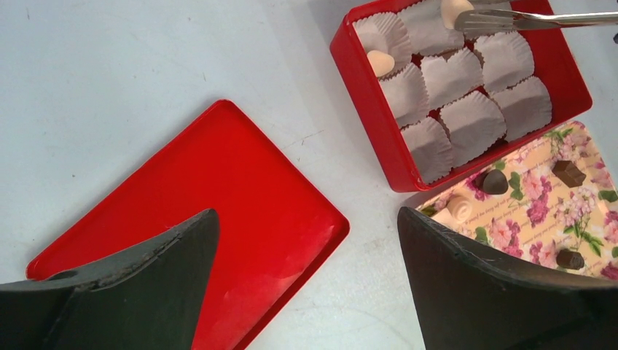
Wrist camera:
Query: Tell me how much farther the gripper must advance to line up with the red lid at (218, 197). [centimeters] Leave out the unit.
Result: 11.0
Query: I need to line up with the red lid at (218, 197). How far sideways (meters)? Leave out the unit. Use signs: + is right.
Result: -0.094
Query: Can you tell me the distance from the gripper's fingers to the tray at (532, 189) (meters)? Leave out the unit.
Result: 0.385
